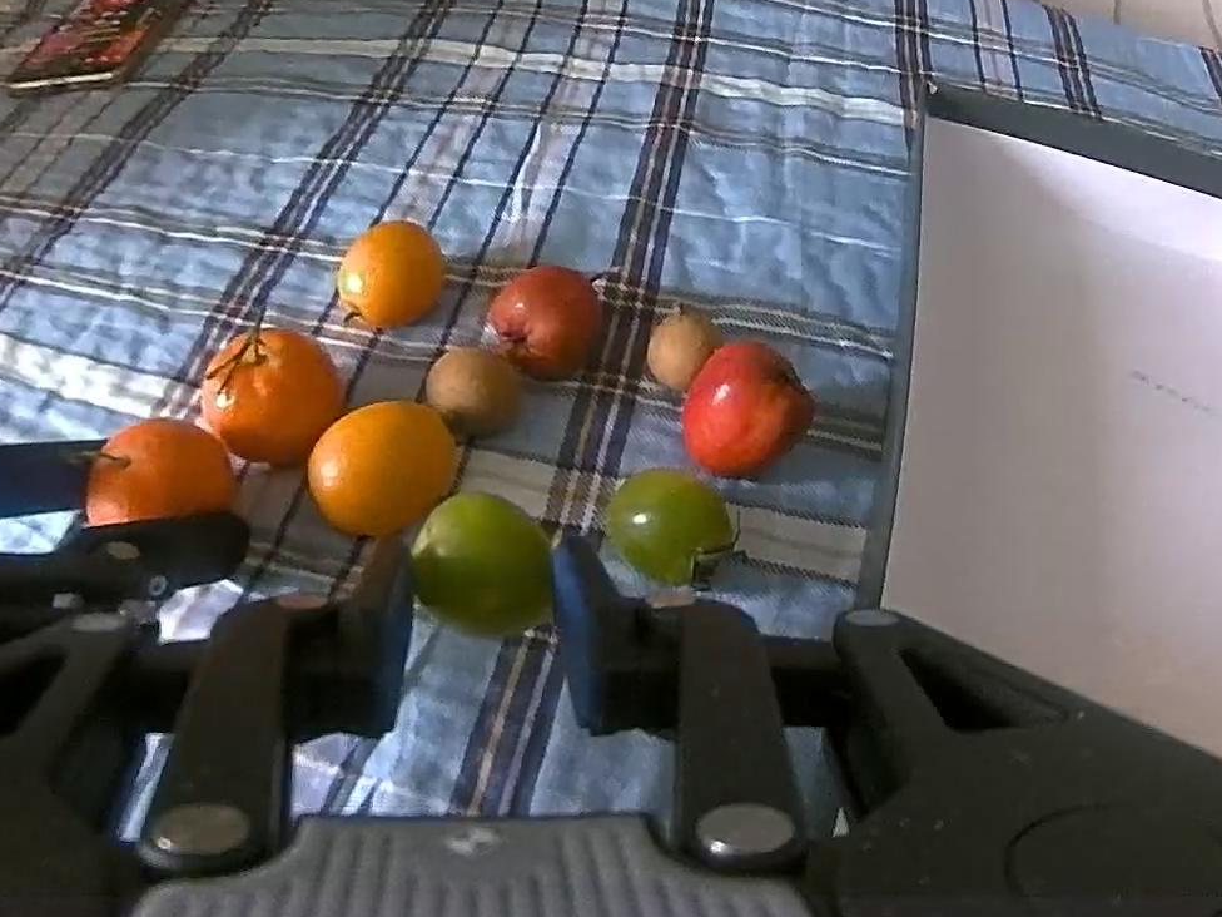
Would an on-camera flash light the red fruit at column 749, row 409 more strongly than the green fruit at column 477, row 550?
no
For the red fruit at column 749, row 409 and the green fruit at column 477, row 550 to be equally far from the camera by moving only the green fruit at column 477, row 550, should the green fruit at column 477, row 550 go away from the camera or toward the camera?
away from the camera
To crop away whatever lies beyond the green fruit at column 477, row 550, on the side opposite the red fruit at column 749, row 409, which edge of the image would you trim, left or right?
left
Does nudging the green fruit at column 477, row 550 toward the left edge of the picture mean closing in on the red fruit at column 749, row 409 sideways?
no
